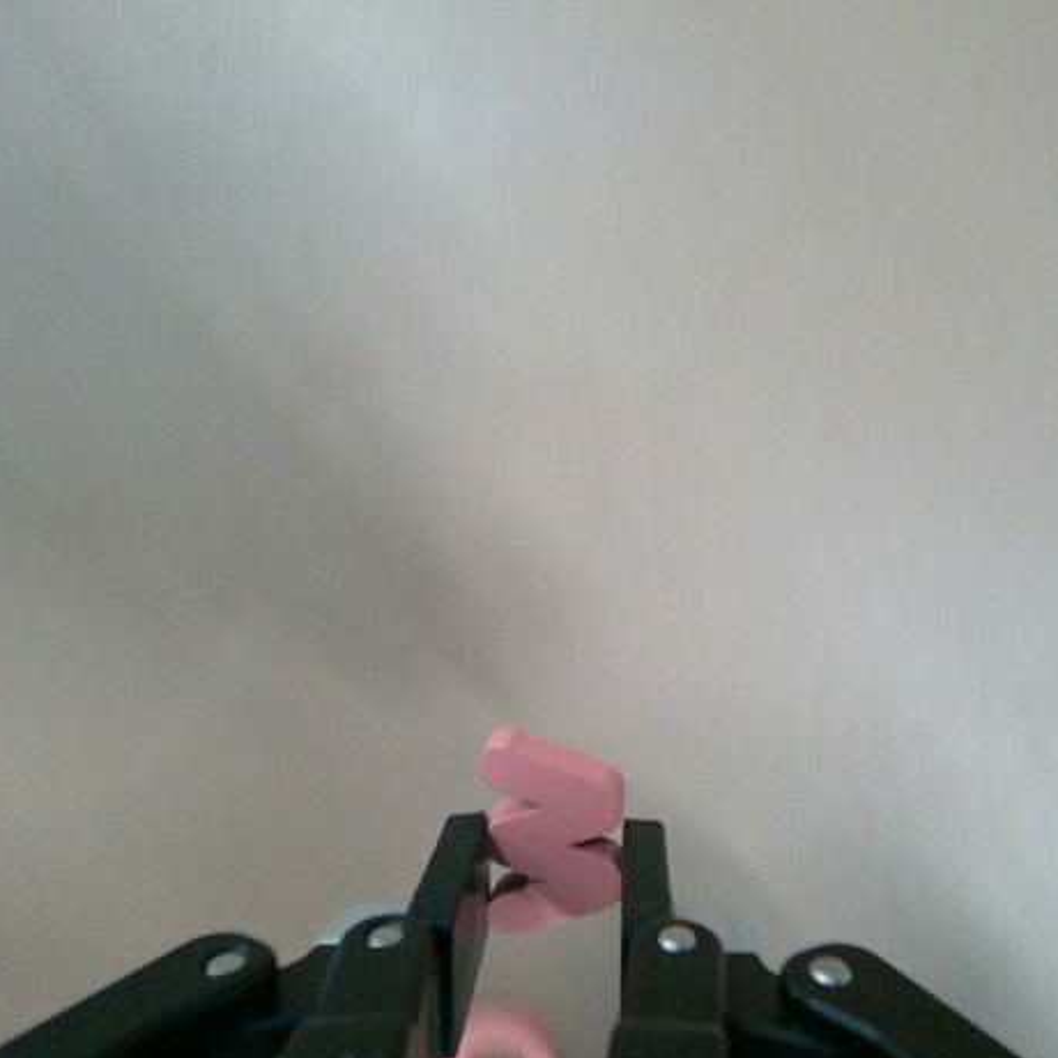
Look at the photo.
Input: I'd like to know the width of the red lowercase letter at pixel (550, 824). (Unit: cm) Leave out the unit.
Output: 2.1
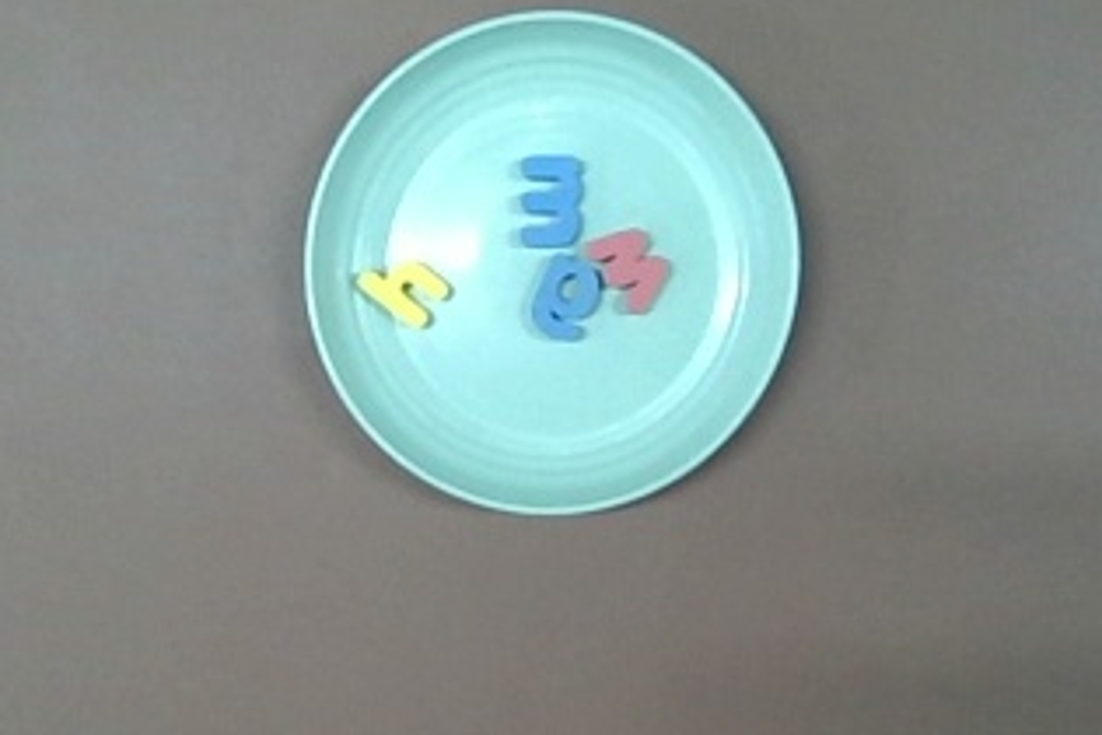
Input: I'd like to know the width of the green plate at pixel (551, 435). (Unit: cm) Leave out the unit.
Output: 19.9
